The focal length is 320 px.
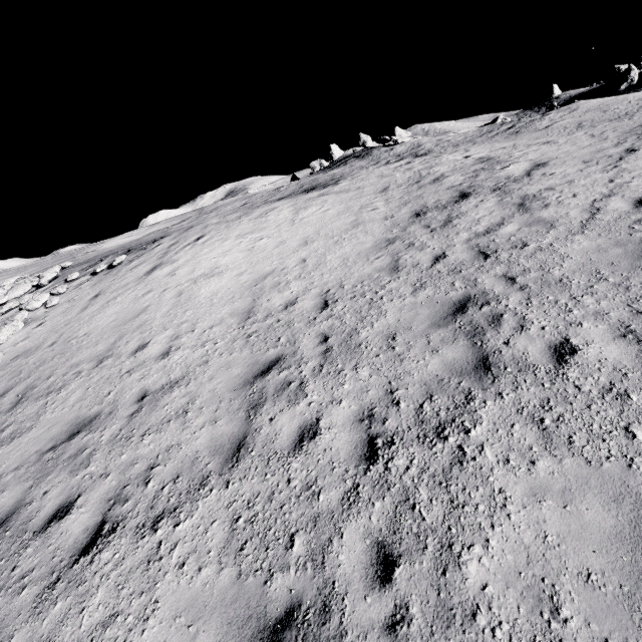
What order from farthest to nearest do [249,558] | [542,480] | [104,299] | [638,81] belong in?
1. [638,81]
2. [104,299]
3. [249,558]
4. [542,480]

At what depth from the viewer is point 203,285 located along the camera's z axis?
1044 cm

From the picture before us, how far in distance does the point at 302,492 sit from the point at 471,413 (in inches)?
100

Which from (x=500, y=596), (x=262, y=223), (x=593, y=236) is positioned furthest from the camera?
(x=262, y=223)

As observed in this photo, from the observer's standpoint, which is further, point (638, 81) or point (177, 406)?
point (638, 81)

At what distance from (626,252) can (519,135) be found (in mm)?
22350

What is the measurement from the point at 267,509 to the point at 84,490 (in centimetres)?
342

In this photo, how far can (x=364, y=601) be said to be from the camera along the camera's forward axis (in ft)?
10.4

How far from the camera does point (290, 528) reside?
12.9ft

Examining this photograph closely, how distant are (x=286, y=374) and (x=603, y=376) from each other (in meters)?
4.91

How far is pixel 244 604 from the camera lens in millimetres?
3438

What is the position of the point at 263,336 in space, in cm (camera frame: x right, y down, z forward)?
(-136, 37, 758)

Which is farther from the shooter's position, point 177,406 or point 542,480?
point 177,406

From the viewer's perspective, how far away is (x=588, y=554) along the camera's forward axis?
116 inches

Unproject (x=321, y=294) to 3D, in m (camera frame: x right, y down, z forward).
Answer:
(0.01, -0.70, 8.47)

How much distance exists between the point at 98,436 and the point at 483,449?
6.83 meters

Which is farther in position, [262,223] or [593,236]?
[262,223]

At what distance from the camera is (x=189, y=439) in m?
5.57

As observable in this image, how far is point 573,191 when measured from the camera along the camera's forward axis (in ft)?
31.8

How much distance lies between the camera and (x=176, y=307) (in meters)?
9.73

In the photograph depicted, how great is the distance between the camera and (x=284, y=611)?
129 inches

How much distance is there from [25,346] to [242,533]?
1110 centimetres

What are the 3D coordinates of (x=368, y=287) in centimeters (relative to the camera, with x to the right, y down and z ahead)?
(120, -85, 811)
